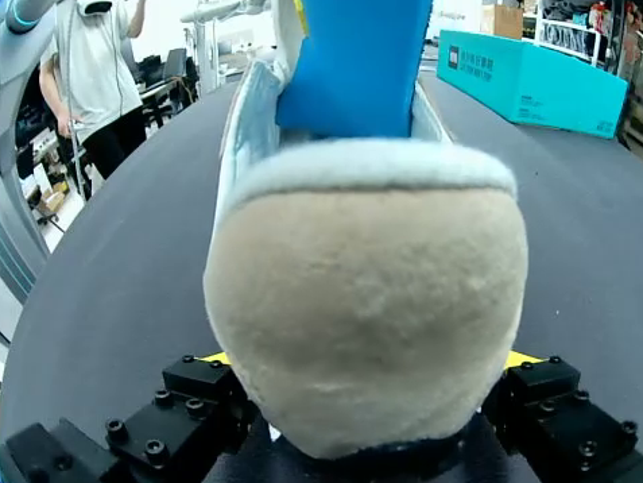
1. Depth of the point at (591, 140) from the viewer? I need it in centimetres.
Approximately 30.5 centimetres.
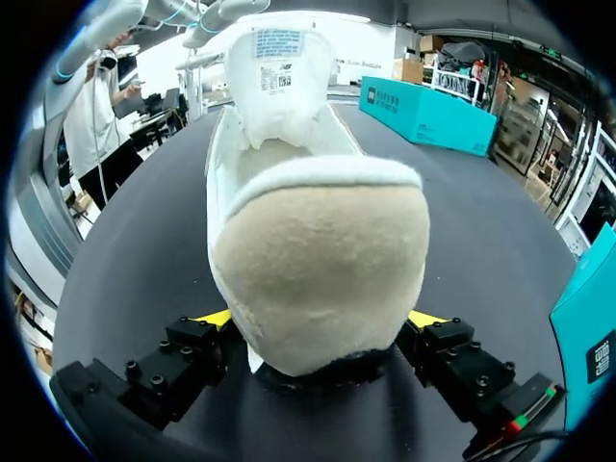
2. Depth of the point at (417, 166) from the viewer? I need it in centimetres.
Approximately 30.5 centimetres.
